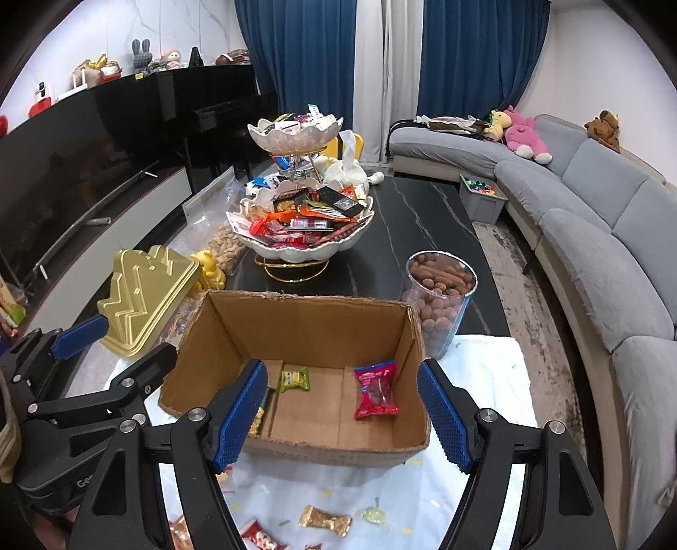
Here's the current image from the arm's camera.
In the depth comparison of the spot at (345, 220) and the spot at (310, 199), the closer one is the spot at (345, 220).
The spot at (238, 112) lies at roughly 1480mm from the camera.
Weighing the spot at (403, 268) against the spot at (206, 293) for camera distance, the nearer is the spot at (206, 293).
